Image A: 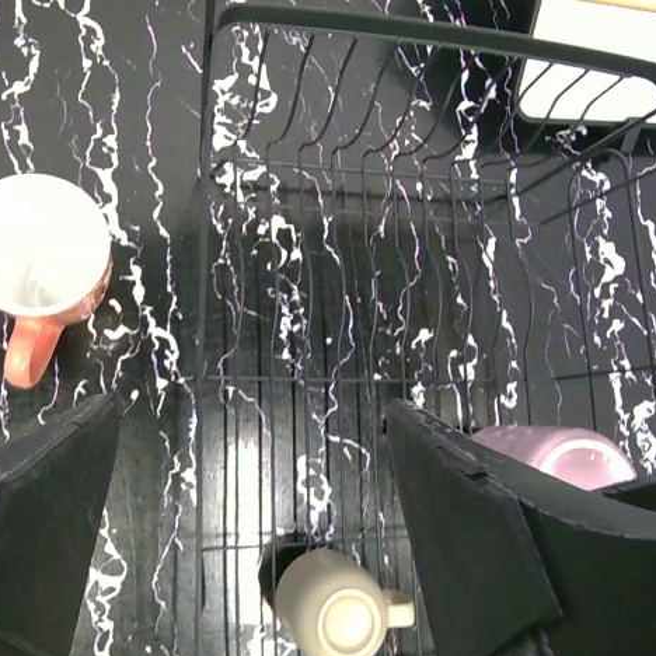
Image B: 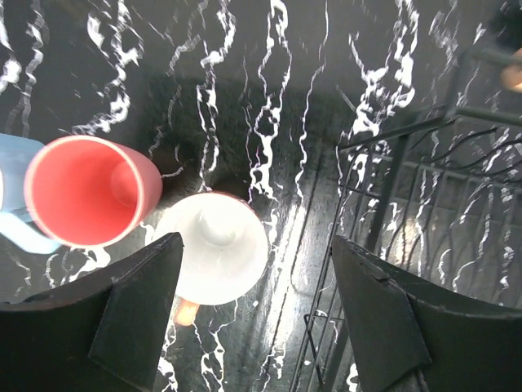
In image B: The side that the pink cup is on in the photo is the left.
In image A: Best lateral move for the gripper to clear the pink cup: left.
